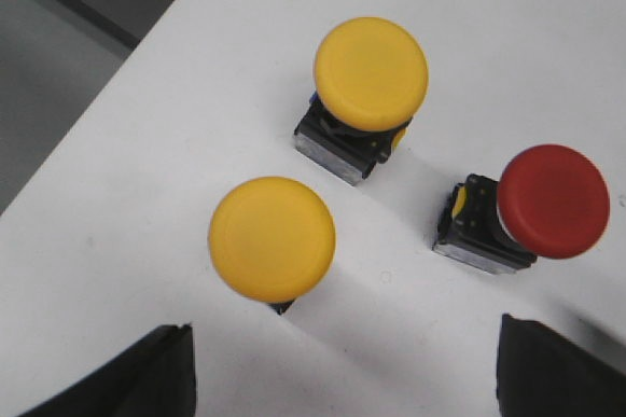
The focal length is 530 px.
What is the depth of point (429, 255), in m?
0.24
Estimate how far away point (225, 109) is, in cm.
24.0
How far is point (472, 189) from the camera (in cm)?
20.9
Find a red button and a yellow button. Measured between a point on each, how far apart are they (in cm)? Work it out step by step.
Red button: at (554, 204), depth ≈ 17.5 cm
Yellow button: at (272, 234), depth ≈ 15.9 cm
Difference across the image ≈ 9.1 cm
Depth difference = 17.5 − 15.9 = 1.6 cm
Total distance = √(difference across the image² + depth difference²) = √(9.1² + 1.6²) = 9.2 cm
